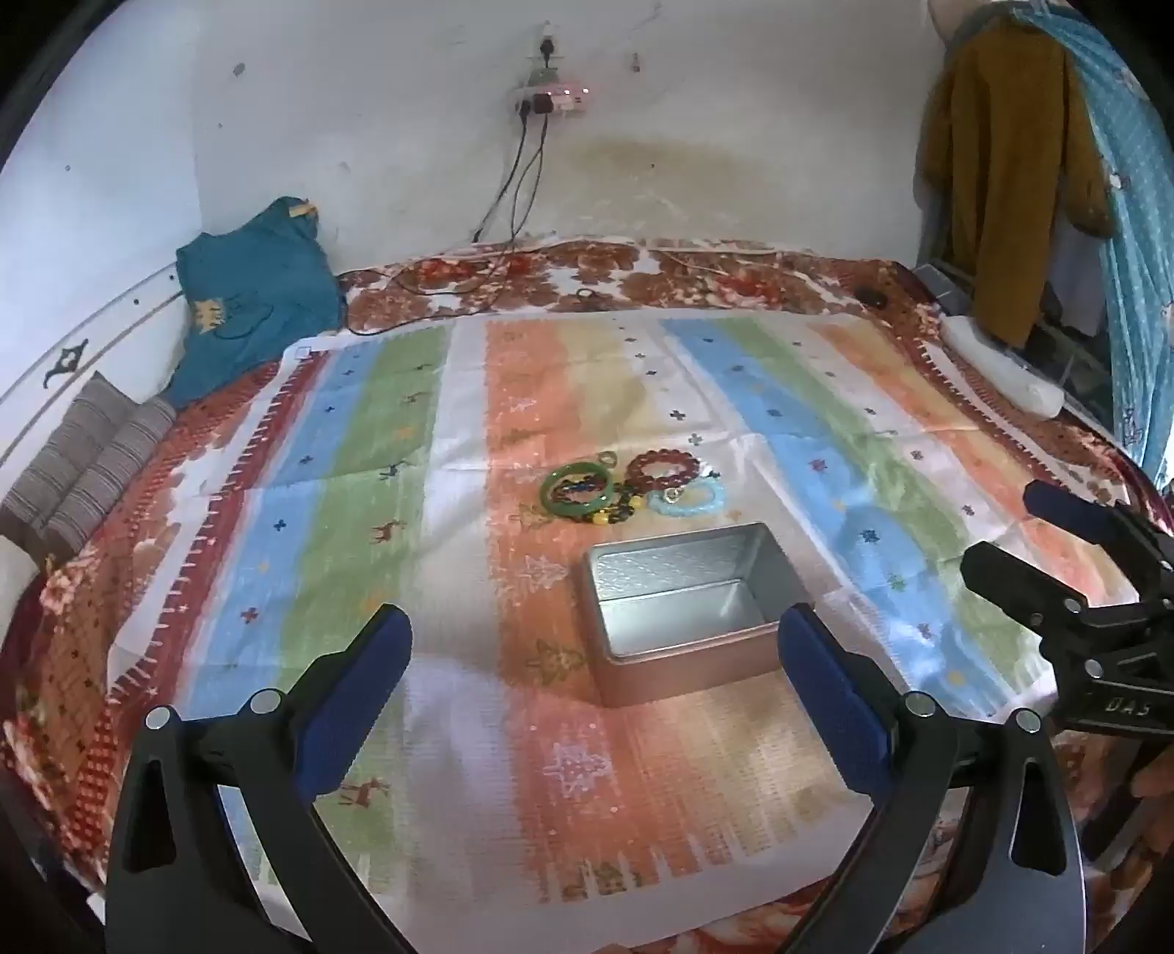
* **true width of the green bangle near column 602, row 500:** 7 cm.
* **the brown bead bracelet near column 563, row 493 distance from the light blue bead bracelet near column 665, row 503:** 10 cm.
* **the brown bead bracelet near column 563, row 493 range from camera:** 43 cm.
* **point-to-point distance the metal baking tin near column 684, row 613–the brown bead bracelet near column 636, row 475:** 16 cm.
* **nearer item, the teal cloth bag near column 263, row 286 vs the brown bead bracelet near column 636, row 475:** The brown bead bracelet.
